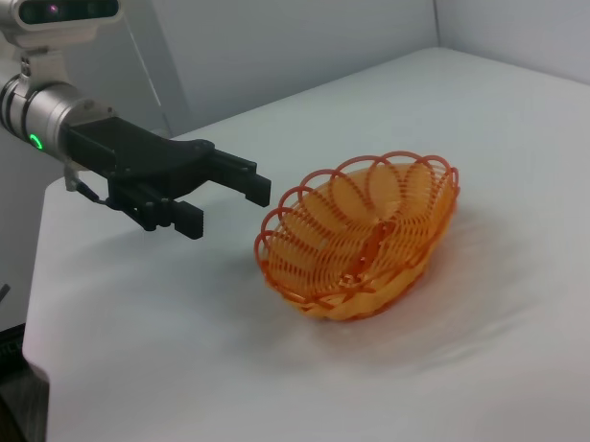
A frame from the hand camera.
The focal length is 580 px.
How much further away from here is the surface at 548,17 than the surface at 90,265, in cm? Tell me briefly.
The surface at 548,17 is 8.9 centimetres farther back.
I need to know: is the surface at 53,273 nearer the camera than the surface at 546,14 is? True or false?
true
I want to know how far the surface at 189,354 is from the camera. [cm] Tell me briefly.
Somewhere near 39.7 centimetres.
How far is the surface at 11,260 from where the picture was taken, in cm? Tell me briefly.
118.9 centimetres.
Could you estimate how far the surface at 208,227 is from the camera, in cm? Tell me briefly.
It's 55.2 centimetres away.
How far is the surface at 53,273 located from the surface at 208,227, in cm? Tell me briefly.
Looks like 15.0 centimetres.
